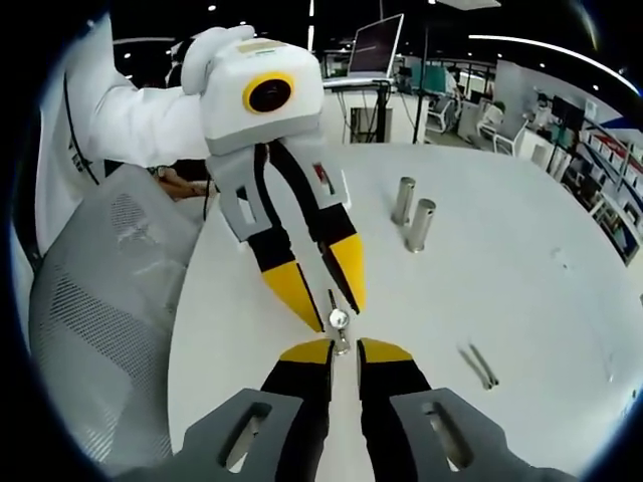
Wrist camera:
(1) Is the spot at (x=476, y=381) or the spot at (x=167, y=328) the nearer one? Reply in plain English.
Solution: Of the spot at (x=476, y=381) and the spot at (x=167, y=328), the shallower in depth is the spot at (x=476, y=381).
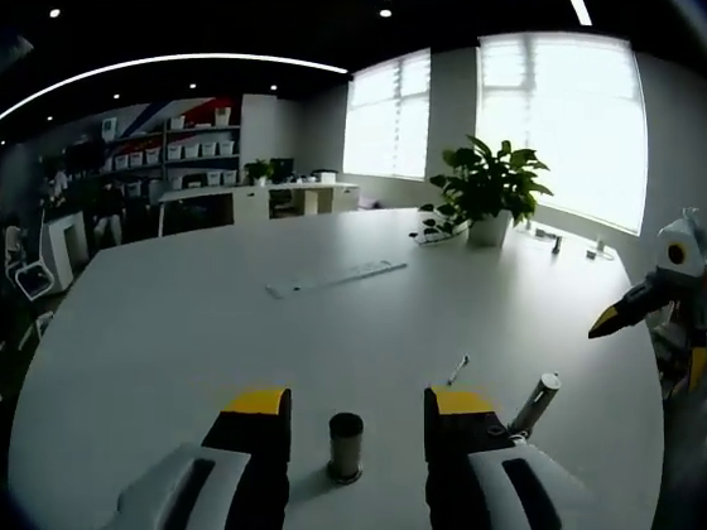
(2) Is the spot at (x=456, y=58) or the spot at (x=317, y=183) the nearer one? Reply in plain English.
Solution: Of the spot at (x=456, y=58) and the spot at (x=317, y=183), the shallower in depth is the spot at (x=456, y=58).
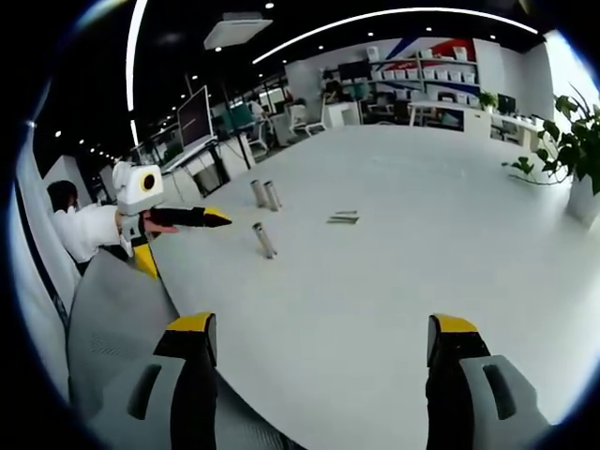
(3) Is the spot at (x=232, y=233) or the spot at (x=401, y=143) the nearer one? Reply in plain English.
Solution: Of the spot at (x=232, y=233) and the spot at (x=401, y=143), the shallower in depth is the spot at (x=232, y=233).
